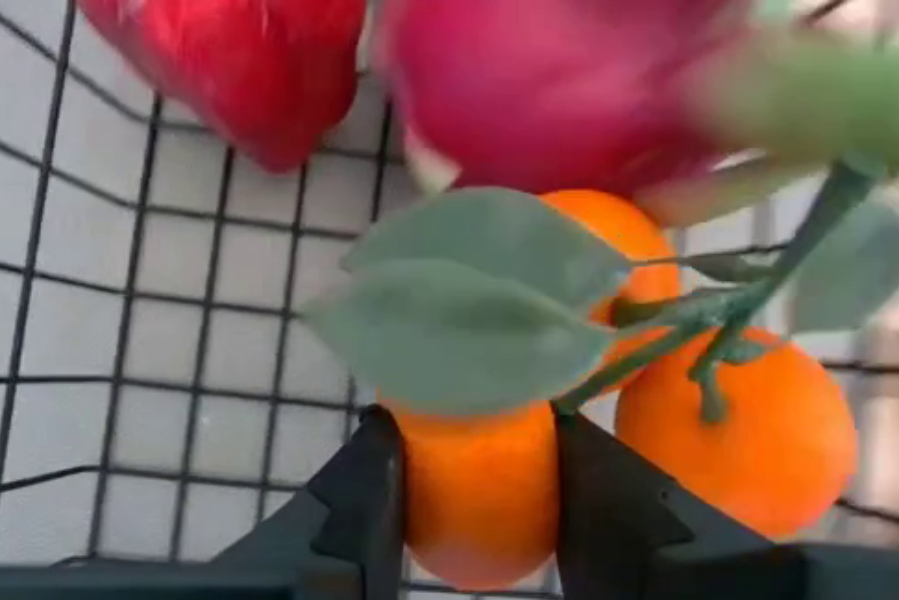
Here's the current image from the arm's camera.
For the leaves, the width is 2.3 cm.
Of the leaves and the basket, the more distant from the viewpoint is the basket.
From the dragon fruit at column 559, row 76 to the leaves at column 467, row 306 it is 6.0 cm.
